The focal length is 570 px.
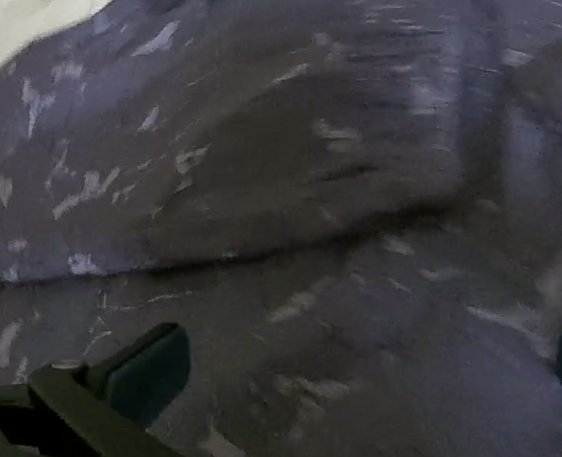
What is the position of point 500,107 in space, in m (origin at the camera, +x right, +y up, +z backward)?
(0.077, 0.043, -0.192)

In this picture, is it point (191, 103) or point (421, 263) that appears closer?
point (421, 263)

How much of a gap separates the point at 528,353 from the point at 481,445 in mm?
28

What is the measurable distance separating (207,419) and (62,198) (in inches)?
6.18

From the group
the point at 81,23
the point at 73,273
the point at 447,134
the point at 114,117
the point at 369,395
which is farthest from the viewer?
the point at 81,23

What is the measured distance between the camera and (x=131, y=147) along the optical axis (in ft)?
0.939

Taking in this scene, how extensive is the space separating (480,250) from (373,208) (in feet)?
0.145

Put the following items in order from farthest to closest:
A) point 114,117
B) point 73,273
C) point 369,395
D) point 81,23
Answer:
point 81,23 → point 114,117 → point 73,273 → point 369,395

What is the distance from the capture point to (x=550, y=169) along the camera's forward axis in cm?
16.8

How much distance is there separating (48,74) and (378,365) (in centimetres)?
30.3

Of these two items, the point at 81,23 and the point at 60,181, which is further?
the point at 81,23

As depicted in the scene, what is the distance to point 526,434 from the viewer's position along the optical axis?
5.02 inches

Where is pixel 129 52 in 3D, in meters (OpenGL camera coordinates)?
(-0.097, 0.107, -0.339)

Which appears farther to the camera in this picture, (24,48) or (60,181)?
(24,48)

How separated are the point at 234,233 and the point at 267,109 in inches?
2.59

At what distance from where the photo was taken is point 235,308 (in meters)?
0.198

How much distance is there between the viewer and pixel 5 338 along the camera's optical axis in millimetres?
236

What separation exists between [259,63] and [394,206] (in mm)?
126

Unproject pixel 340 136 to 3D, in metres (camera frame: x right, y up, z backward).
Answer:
(0.023, 0.036, -0.226)

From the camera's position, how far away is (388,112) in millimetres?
221

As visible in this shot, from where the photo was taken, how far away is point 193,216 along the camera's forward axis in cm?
23.7

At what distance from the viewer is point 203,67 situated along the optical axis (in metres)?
0.302

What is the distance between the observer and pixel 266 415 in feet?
0.538
